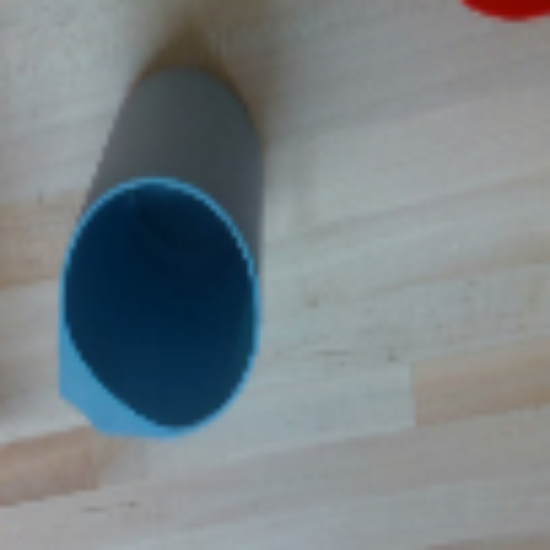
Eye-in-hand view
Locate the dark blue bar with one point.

can't see any dark blue bar

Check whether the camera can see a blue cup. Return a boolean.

true

